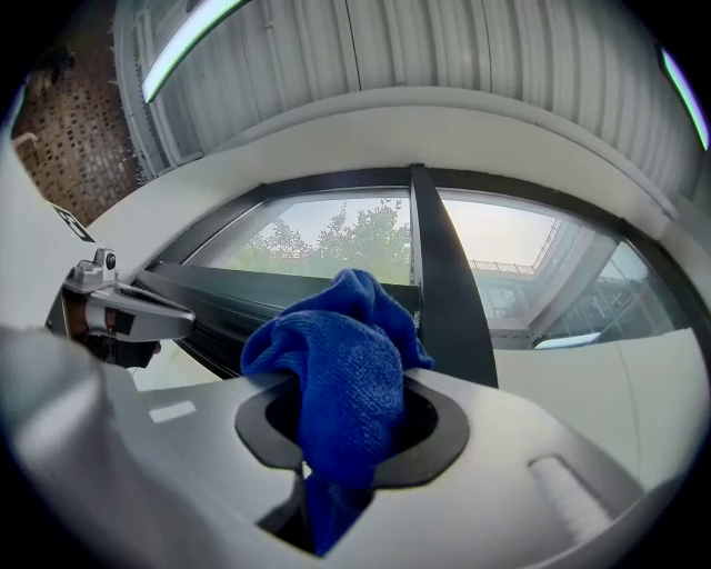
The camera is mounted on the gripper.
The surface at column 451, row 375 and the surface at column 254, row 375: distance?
Roughly 123 millimetres.
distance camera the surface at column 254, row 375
About 60 millimetres from the camera.
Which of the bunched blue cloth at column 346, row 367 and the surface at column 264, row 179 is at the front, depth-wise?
The bunched blue cloth at column 346, row 367 is nearer.
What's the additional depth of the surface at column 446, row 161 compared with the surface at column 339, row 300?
Estimated 551 millimetres.
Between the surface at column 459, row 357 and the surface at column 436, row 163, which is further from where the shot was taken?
The surface at column 436, row 163 is further away.
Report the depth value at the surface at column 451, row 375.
103 millimetres or so.
